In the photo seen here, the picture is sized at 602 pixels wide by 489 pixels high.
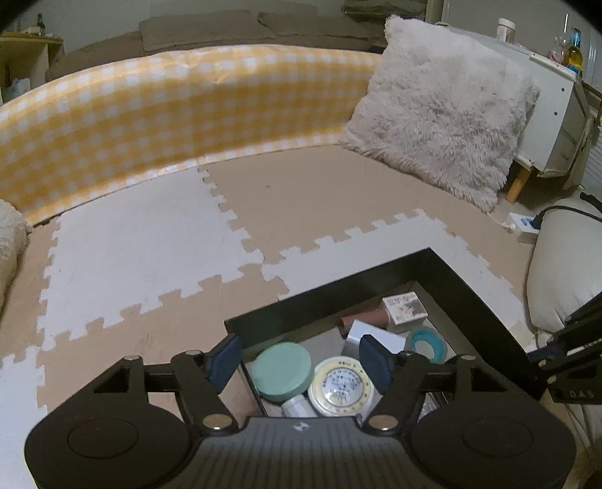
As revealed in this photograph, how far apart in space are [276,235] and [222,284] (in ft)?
0.326

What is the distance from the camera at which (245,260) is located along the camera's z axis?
31.3cm

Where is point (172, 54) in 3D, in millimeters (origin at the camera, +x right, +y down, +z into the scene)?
(-202, -348, 307)

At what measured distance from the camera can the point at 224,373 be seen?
4.33 inches

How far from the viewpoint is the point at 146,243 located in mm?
323

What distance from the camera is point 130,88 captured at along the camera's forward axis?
11.37 inches

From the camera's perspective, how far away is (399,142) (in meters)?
0.479

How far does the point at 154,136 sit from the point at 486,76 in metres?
0.608

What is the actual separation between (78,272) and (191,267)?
0.164 m

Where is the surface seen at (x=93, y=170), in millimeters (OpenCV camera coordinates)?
(-356, -179, 362)

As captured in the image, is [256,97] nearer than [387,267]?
No

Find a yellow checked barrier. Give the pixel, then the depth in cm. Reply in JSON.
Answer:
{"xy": [151, 109], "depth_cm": 33.6}

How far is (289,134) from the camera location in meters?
0.530

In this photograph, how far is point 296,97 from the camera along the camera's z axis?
455 millimetres

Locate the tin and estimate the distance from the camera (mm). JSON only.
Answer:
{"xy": [282, 371], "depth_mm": 200}

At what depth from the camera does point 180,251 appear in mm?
316

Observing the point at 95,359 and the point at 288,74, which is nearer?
the point at 95,359

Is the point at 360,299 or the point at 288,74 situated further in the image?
the point at 288,74
